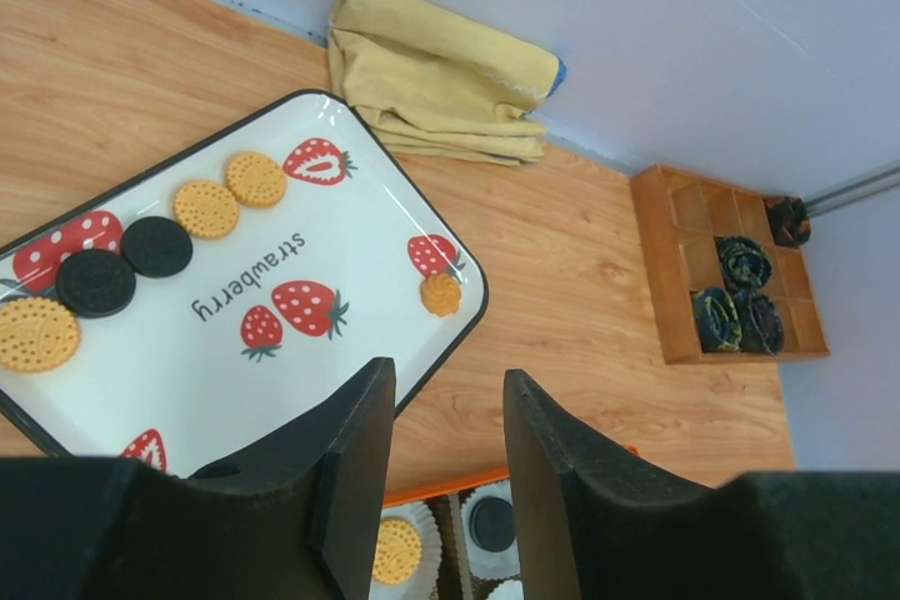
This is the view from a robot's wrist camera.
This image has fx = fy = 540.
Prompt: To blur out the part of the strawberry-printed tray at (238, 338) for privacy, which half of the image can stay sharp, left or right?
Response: right

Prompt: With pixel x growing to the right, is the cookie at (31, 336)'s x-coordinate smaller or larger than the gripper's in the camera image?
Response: smaller

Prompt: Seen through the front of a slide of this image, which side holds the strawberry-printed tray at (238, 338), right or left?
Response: left

